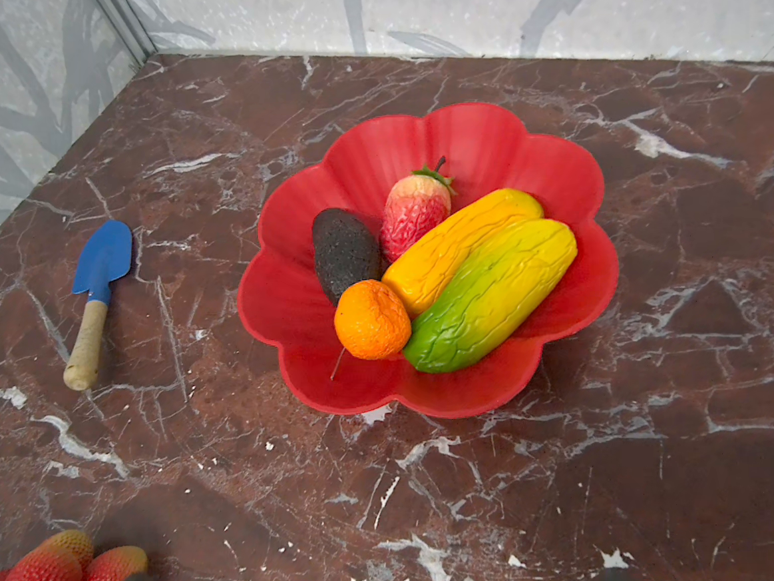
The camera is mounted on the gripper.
Which way, rightward or leftward in the camera's view, must the blue toy shovel at (105, 254) be slid to knock into the small orange ball at (371, 318)?
rightward

If someone blew on the blue toy shovel at (105, 254) from the side facing the middle of the photo, which way would it drift in the image, right or left?
left

If the red scalloped fruit bowl at (482, 140) and the small orange ball at (371, 318) were each laid flat in a case, which would need the longer case, the red scalloped fruit bowl at (482, 140) or the small orange ball at (371, 318)?
the red scalloped fruit bowl

To stretch a string straight from the camera to one object, which needs the shorter string, the blue toy shovel at (105, 254) or the small orange ball at (371, 318)?
the small orange ball

Would you advise leaving a bigger empty area for the red scalloped fruit bowl at (482, 140) than for the small orange ball at (371, 318) on a desk?
yes

